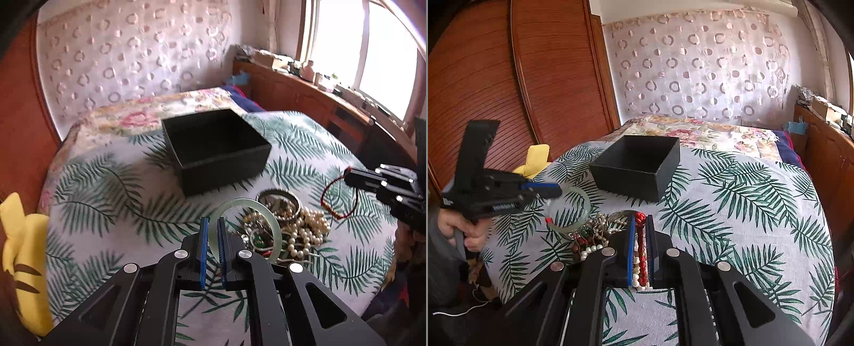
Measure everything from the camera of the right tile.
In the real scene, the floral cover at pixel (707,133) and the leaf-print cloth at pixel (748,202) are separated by 1047 mm, point to point.
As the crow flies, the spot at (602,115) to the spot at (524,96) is 746 mm.
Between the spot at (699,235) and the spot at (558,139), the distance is 1058 mm.
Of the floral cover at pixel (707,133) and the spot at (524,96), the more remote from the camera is the floral cover at pixel (707,133).
